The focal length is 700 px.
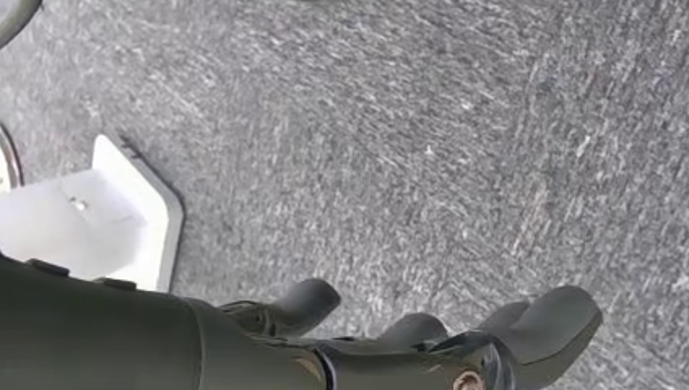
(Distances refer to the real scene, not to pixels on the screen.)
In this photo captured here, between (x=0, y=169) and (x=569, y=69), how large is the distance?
1.58 metres

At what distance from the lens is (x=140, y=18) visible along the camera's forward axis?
4.109 feet

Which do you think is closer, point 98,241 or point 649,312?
point 649,312

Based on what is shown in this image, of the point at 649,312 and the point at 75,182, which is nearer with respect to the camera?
the point at 649,312

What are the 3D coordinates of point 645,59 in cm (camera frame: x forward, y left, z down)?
(61.8, -27.4, -12.3)

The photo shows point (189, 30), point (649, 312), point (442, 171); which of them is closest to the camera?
point (649, 312)

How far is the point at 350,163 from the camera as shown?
0.92 metres

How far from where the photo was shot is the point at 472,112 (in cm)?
77.0

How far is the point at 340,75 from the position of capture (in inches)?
35.89

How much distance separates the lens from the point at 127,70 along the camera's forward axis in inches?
51.60

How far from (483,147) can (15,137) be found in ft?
4.49

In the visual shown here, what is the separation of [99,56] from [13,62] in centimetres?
43.3

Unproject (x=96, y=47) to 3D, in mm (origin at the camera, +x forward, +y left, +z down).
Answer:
(1386, 466, -278)

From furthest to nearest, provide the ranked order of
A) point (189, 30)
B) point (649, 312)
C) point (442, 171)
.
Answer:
1. point (189, 30)
2. point (442, 171)
3. point (649, 312)

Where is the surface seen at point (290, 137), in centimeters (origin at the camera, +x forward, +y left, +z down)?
(100.6, 7.4, -8.0)

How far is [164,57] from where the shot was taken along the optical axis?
121.2cm

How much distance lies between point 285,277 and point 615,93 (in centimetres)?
57.8

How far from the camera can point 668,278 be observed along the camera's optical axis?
62.8 cm

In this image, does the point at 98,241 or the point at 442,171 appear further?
the point at 98,241

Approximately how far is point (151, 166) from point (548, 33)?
825mm

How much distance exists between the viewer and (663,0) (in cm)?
60.0

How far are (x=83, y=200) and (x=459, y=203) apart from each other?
0.75 metres

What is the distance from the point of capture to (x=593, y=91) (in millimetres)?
659
